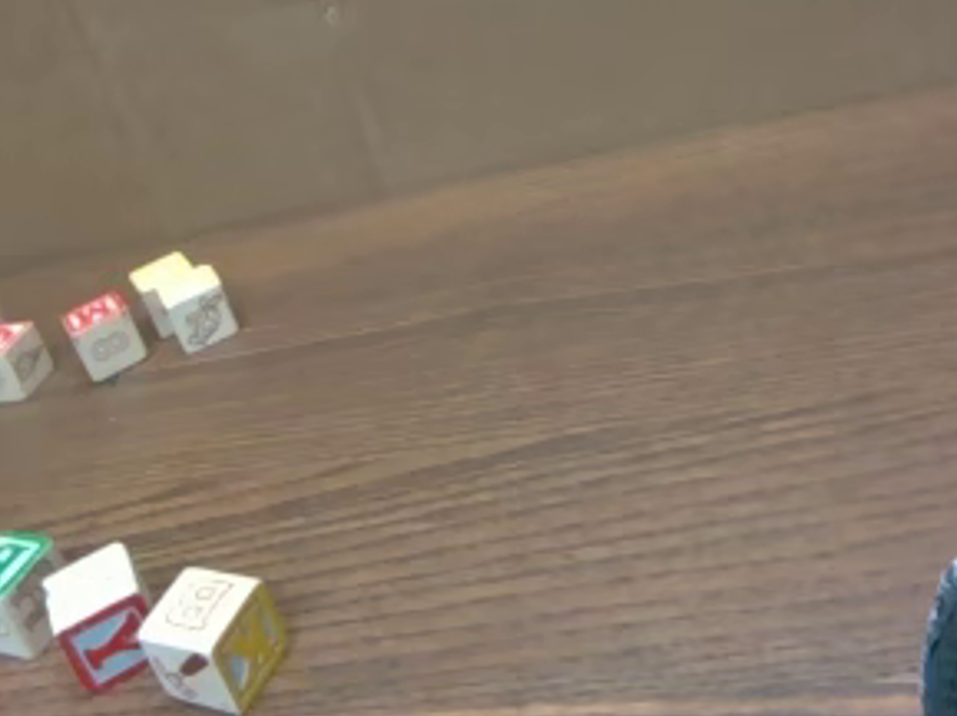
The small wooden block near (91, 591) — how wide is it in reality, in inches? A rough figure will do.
1 in
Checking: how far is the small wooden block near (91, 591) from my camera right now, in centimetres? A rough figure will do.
36 cm
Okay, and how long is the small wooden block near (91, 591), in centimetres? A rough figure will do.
4 cm
